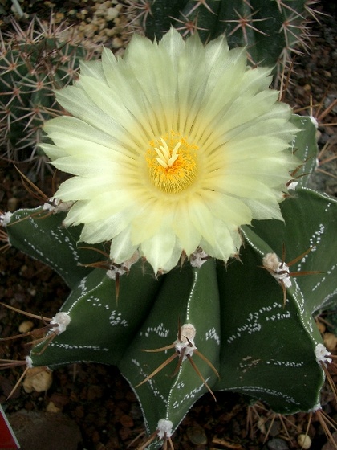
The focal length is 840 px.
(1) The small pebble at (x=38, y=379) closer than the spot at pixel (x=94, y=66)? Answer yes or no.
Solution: No.
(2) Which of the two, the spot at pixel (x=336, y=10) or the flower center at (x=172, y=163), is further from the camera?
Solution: spot at pixel (x=336, y=10)
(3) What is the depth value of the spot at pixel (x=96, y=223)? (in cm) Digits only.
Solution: 25.2
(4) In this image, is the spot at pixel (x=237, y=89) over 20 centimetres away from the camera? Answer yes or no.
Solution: Yes.
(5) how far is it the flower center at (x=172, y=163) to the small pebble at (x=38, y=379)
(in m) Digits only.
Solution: 0.160
